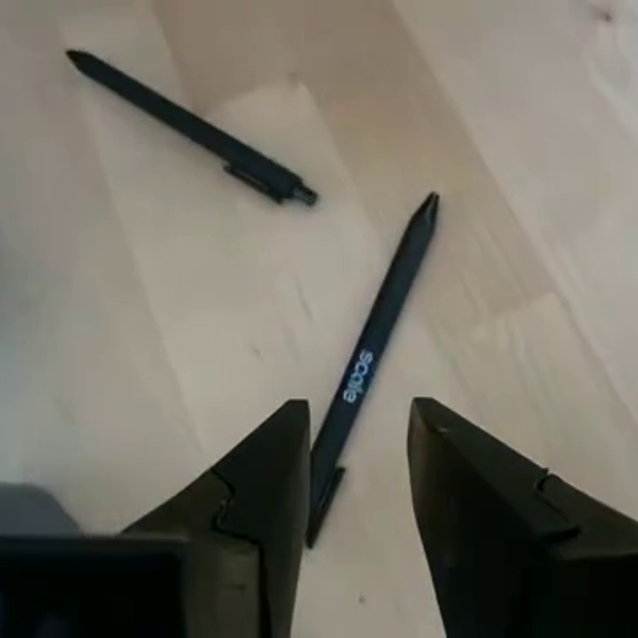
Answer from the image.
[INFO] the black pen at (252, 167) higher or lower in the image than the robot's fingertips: higher
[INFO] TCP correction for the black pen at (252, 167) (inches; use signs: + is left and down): [1.3, -1.4]
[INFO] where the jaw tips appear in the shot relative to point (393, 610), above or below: above
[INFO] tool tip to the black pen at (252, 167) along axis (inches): 5.5
